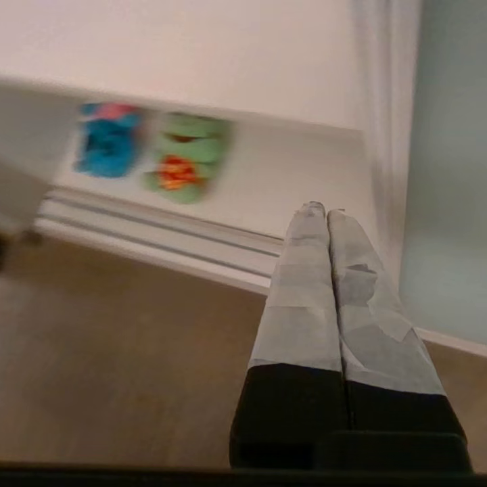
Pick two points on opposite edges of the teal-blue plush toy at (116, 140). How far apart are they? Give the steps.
Actual size ≈ 10.7 cm
Endpoints: (85, 138), (138, 143)
Size in pixels = sqrt((138 - 85)^2 + (143 - 138)^2) = 53 px
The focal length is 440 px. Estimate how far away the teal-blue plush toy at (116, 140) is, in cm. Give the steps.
Distance = focal length * actual size / size in pixels = 440 * 10.7 / 53 = 88.8 cm
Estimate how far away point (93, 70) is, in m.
0.397
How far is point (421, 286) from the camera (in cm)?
60.5
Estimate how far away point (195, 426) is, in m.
0.865
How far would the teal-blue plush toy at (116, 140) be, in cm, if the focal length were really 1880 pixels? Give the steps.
Distance = focal length * actual size / size in pixels = 1880 * 10.7 / 53 = 379.5 cm
